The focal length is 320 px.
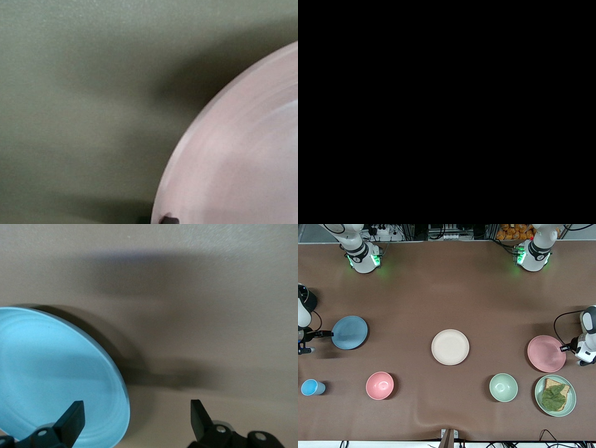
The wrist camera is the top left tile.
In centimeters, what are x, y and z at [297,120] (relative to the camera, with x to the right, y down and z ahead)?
(7.1, 0.4, 14.8)

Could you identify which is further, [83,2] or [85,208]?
[85,208]

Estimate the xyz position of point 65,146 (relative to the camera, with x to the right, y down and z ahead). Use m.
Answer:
(-0.042, 0.018, 0.168)

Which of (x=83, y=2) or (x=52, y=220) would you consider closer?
(x=83, y=2)

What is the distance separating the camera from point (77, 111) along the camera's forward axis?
0.535 feet

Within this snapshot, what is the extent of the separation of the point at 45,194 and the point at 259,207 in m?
0.114

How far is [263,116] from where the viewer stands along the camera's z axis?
147 mm

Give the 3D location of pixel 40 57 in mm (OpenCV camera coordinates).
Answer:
(-51, -26, 158)

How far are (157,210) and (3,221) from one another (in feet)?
0.301

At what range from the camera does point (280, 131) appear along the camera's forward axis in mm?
150

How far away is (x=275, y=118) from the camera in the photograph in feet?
0.485

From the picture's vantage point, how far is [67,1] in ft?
0.495

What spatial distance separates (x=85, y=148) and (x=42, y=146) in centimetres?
2.3

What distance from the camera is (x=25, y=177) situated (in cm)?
17.4

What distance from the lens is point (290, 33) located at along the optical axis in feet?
0.480

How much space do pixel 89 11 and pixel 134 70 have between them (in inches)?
1.30

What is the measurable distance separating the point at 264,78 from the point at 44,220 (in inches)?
5.41

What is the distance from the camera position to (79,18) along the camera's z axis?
0.500ft

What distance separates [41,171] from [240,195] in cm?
10.4

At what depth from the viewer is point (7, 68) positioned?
16.1cm

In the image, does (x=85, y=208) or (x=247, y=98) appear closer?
(x=247, y=98)
